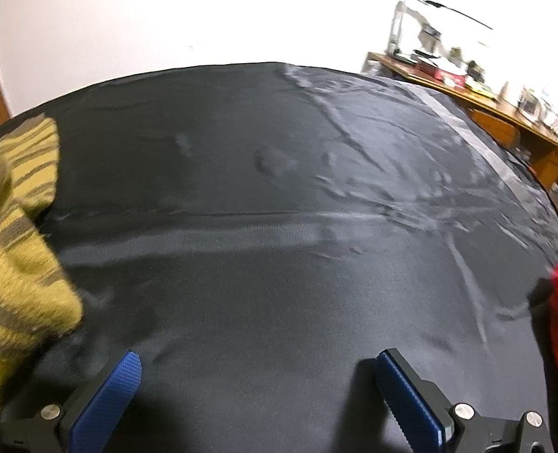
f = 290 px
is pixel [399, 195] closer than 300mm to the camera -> Yes.
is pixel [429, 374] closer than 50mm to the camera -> No.
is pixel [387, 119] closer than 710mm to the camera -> Yes.
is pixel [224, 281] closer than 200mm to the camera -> Yes.
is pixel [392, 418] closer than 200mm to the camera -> Yes.
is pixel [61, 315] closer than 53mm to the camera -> No.
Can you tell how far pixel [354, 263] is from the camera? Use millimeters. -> 150mm.
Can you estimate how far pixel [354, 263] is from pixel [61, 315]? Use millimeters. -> 148mm.
